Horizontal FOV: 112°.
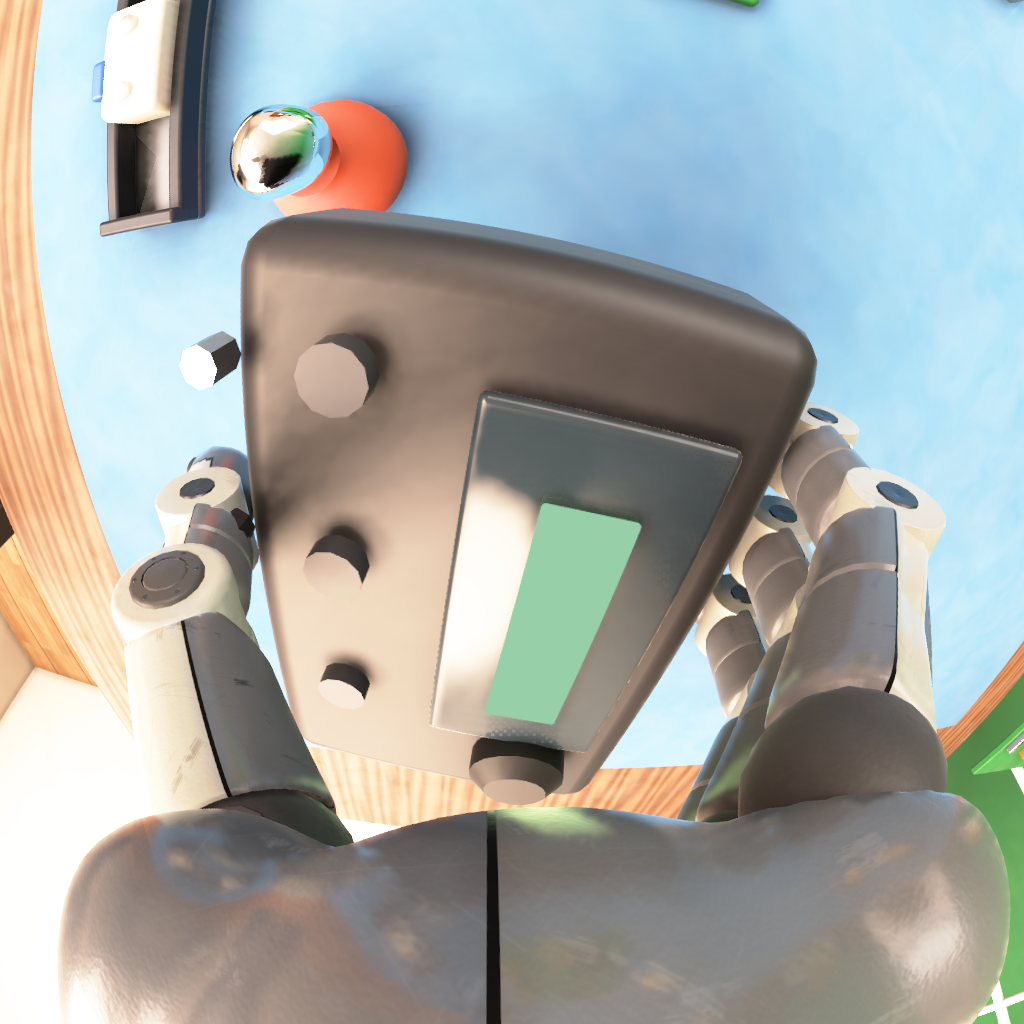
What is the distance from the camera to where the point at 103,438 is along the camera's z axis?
0.28m

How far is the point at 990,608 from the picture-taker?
373 mm

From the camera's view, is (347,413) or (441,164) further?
(441,164)

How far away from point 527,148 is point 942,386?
292 millimetres

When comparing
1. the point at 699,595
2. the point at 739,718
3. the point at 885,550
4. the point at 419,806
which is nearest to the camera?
the point at 885,550

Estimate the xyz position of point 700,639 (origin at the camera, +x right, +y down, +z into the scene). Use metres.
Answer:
(0.061, 0.041, 0.158)

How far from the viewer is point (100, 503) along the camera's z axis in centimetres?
30.8

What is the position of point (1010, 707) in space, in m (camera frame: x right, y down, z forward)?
(1.668, 0.654, 1.104)

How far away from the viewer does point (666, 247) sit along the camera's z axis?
0.23m

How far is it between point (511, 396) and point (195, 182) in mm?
229

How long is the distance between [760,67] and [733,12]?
32 millimetres

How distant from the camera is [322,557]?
12.2 centimetres

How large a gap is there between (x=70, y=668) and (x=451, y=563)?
255.9cm

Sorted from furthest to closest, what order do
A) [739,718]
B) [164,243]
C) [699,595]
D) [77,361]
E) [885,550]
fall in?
[77,361], [164,243], [699,595], [739,718], [885,550]

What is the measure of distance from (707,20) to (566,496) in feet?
0.81

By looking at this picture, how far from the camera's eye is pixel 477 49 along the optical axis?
0.568ft

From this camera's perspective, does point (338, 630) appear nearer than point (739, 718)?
No

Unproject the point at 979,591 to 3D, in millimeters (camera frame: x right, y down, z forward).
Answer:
(448, 76, 359)

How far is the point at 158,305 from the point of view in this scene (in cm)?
23.5

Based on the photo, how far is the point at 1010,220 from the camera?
0.19 meters

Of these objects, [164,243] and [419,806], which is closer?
[164,243]

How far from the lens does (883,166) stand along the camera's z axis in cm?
18.8

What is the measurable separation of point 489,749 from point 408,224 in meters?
0.16
